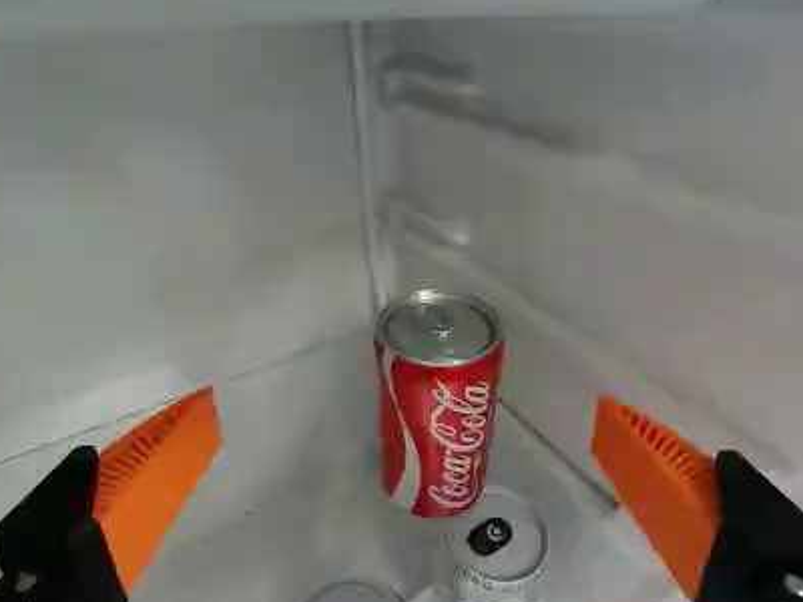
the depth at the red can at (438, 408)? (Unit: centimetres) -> 19.7 centimetres or so.
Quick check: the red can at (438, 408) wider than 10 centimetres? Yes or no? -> no
